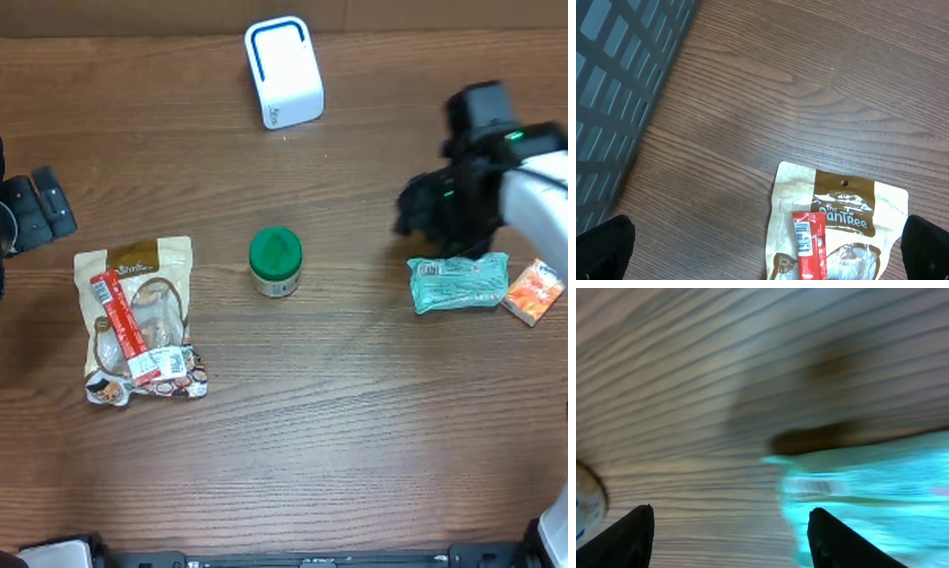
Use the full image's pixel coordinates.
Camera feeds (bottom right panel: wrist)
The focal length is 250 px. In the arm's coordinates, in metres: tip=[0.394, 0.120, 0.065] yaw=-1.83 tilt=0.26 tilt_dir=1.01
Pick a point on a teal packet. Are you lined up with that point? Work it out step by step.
Teal packet: pixel (891, 491)
Spot straight below the gripper: (761, 444)
Gap right in the image ≈ 0.078 m
Gap up in the image ≈ -0.021 m
Image right, in the arm's axes = (cos(yaw), sin(yaw)) = (cos(-1.83), sin(-1.83)) = (-0.256, -0.967)
Image up, in the arm's axes = (-sin(yaw), cos(yaw)) = (0.967, -0.256)
Move = gap right × image right + gap up × image up = 0.078 × (-0.256, -0.967) + (-0.021) × (0.967, -0.256) = (-0.040, -0.070) m
New position = tip + move = (0.394, 0.120) + (-0.040, -0.070) = (0.354, 0.050) m
Length of the move = √((-0.040)² + (-0.070)²) = 0.081 m
Lined up (within 0.02 m)? 0.081 ≥ 0.02, so no
